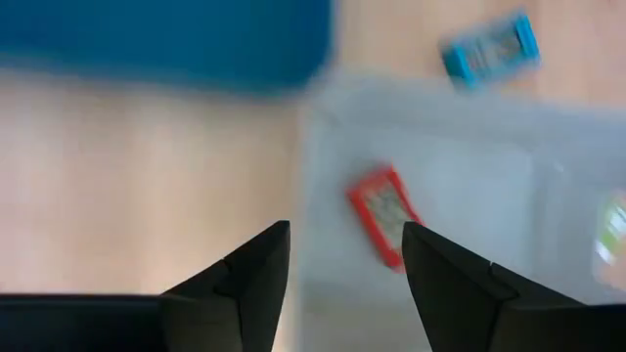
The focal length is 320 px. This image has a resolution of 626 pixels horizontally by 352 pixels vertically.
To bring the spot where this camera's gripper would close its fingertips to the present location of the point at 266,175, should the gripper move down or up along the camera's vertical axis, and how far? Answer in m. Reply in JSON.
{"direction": "up", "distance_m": 0.022}

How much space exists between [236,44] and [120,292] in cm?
17.5

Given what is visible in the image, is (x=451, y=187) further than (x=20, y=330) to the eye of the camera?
Yes

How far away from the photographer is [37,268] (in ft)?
0.622

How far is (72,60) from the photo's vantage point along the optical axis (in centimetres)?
19.0

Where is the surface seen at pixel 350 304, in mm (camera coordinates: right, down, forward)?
(24, 88, 221)

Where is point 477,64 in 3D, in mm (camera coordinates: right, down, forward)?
(120, -86, 234)

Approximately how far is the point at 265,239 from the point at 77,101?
0.179m

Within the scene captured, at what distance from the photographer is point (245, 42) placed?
20.8cm

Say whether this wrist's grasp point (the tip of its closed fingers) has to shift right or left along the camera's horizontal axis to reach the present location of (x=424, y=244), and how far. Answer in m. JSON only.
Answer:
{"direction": "right", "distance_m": 0.020}

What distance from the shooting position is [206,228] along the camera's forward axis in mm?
206

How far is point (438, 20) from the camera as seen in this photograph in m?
0.233

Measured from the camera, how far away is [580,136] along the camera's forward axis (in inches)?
10.17

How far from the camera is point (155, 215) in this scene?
20.1 centimetres

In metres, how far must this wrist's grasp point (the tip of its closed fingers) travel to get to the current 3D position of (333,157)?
0.114

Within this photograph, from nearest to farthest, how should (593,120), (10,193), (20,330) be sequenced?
(20,330) → (10,193) → (593,120)

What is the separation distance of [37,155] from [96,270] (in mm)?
77

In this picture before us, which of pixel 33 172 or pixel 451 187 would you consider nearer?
pixel 33 172

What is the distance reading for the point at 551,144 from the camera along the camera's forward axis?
254 mm

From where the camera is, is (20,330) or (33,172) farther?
(33,172)

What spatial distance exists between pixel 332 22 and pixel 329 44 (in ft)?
0.053

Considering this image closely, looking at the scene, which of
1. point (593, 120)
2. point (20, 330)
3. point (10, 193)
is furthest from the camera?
point (593, 120)

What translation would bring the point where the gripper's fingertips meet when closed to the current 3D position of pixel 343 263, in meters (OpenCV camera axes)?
(0.009, 0.039, 0.110)

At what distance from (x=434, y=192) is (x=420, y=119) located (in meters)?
0.054

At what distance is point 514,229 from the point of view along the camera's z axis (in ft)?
0.816

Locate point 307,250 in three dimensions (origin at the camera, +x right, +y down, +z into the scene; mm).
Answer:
(-6, 49, 216)
